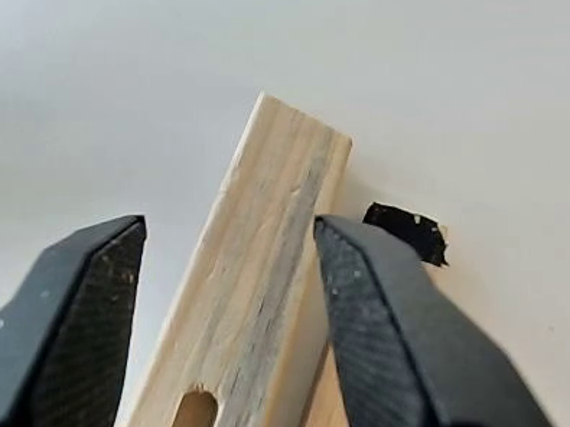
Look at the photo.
* **point [259, 207] to point [91, 287] depth separation:** 6.5 cm
* **more distant of the loose leg at pixel [279, 178] / point [55, 302]:** the loose leg at pixel [279, 178]
* **deeper of point [116, 126] and point [68, 261]:** point [116, 126]
* **point [32, 287] observed depth:** 6.4 cm
* **point [225, 205] camera depth:** 13.1 cm
